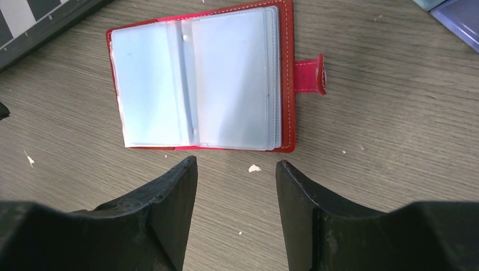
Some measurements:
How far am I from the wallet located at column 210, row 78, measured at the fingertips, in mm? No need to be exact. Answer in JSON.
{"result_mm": 68}
